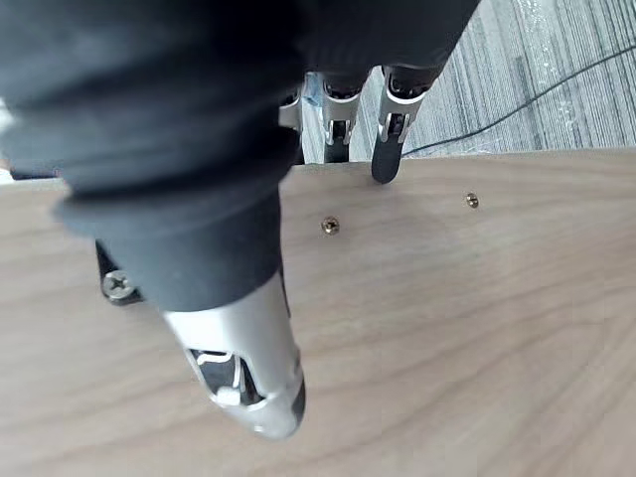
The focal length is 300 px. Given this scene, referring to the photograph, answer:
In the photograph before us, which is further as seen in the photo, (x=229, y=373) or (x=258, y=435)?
(x=258, y=435)

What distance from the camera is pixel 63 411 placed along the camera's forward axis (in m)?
0.094

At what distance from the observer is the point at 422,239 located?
174mm

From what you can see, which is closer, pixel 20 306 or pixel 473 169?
pixel 20 306

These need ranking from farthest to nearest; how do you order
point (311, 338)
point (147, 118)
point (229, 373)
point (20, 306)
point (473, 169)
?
point (473, 169)
point (311, 338)
point (20, 306)
point (229, 373)
point (147, 118)

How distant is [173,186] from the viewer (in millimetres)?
41

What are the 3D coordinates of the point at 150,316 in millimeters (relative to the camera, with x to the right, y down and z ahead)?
(-55, 23, 105)

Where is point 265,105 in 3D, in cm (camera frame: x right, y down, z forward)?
(-0.7, -2.2, 4.7)

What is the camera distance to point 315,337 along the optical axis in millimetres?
141

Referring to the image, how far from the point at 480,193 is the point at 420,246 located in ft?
0.217

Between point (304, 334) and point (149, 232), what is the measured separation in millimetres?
108

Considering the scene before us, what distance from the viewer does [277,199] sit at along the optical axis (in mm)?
54

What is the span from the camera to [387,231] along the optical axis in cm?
16.7

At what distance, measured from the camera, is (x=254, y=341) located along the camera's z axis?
2.42 inches

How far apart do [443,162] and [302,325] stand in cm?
14.0

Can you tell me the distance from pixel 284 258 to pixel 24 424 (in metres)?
0.106

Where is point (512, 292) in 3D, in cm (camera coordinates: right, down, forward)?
(12.7, 2.7, 18.9)

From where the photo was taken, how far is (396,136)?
150 millimetres

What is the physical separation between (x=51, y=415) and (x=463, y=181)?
9.03 inches

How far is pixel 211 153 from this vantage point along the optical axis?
4.3 centimetres

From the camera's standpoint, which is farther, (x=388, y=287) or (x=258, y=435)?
(x=388, y=287)

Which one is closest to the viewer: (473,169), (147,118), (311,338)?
(147,118)

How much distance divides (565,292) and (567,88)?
625mm
